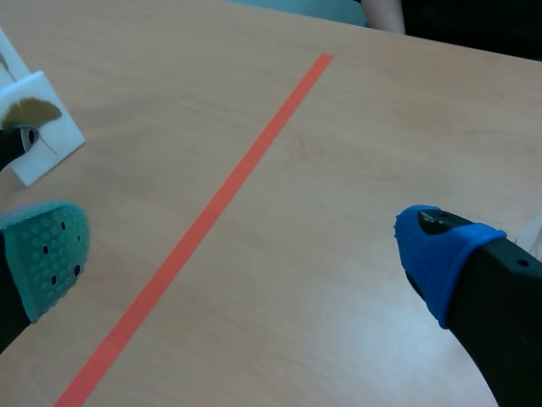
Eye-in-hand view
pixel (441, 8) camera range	689 mm
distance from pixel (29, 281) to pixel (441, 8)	801 mm
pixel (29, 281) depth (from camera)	90 mm
